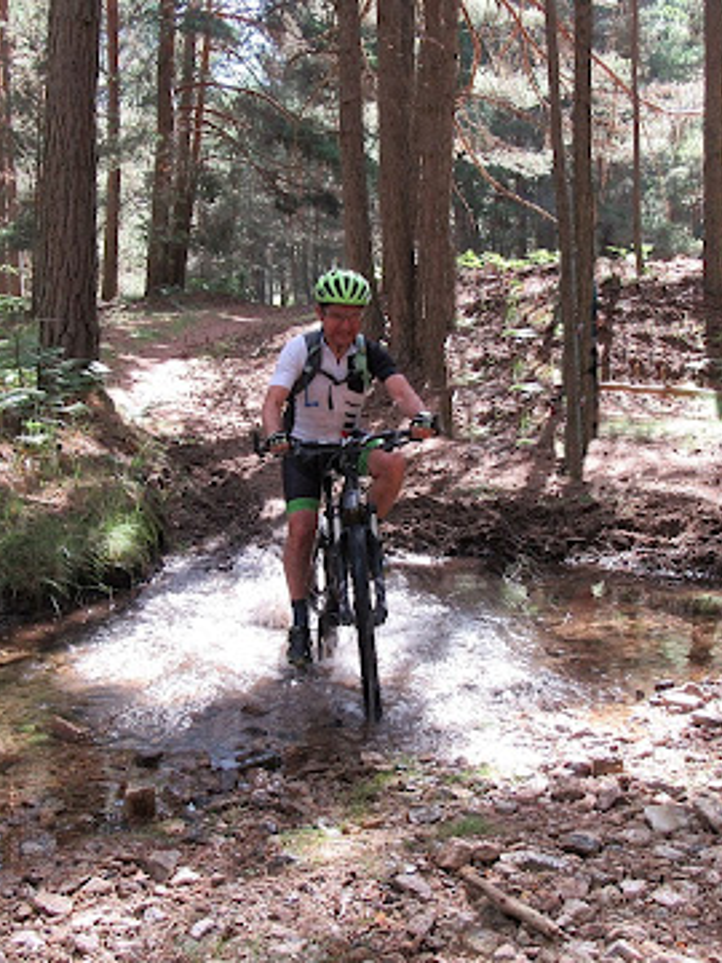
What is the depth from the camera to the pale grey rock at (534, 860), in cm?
341.8
